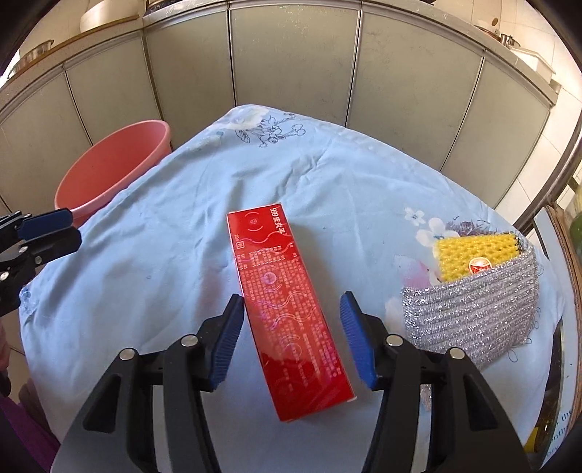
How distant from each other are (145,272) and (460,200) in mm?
309

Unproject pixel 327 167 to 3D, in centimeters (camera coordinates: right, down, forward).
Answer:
(3.7, -7.4, 21.9)

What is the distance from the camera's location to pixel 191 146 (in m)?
0.232

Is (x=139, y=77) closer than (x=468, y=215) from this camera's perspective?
No

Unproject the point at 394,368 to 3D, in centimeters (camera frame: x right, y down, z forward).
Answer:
(3.6, 4.4, 6.2)

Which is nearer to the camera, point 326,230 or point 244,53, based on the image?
point 326,230

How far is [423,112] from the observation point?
1.766ft

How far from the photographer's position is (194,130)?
81.1cm

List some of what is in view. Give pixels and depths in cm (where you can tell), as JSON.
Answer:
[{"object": "red carton", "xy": [287, 312], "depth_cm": 11.6}, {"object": "pink bin", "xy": [91, 203]}]

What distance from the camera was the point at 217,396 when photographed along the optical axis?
0.347ft

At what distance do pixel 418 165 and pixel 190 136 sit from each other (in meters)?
0.936

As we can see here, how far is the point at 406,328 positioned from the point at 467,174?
0.852m

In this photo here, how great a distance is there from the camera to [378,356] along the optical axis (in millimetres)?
71

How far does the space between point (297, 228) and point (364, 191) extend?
0.256ft

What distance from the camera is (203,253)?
0.161m

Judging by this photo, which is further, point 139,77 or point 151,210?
point 139,77

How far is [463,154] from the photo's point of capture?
1.931ft

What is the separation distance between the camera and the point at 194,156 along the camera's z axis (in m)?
0.229
